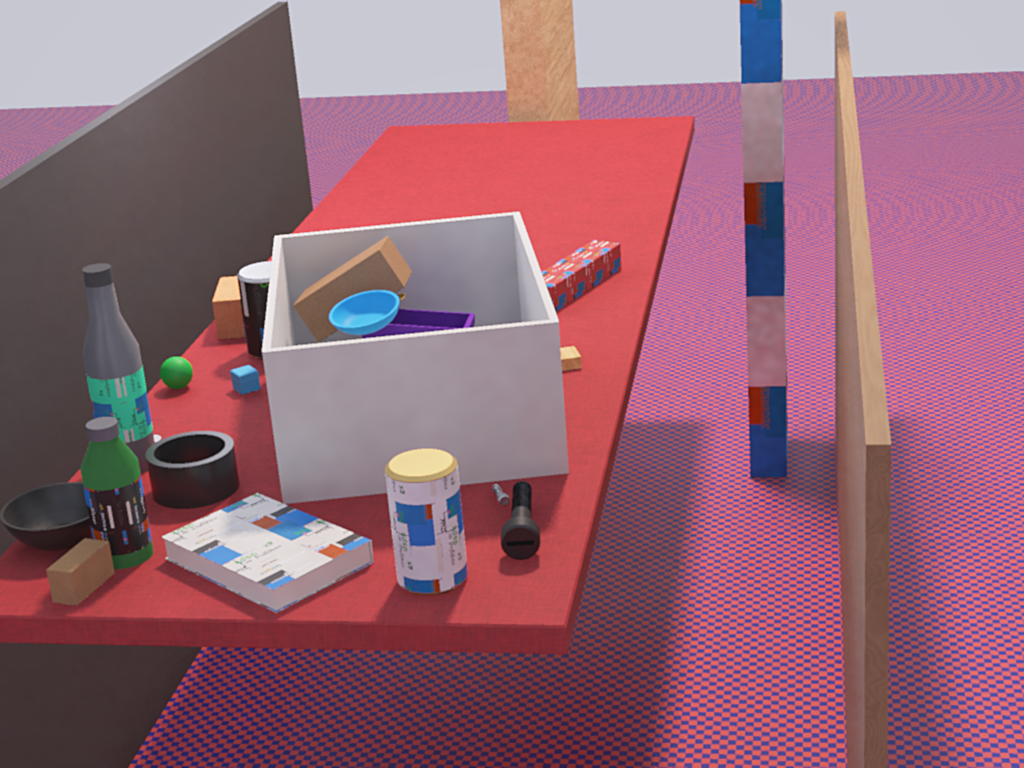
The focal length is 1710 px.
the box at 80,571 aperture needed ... 0.04m
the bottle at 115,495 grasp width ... 0.05m
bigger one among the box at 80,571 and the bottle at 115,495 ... the bottle
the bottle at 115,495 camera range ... 1.64m
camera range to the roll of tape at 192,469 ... 1.77m
